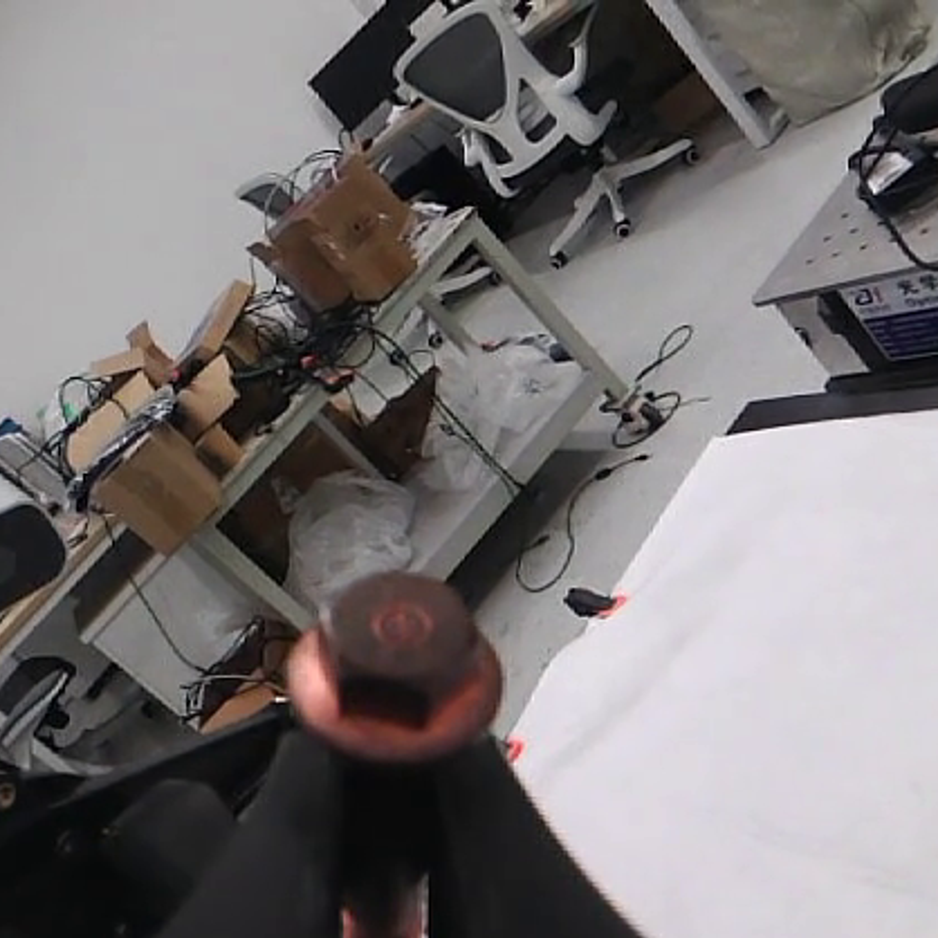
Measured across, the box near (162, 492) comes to 0.21 m.
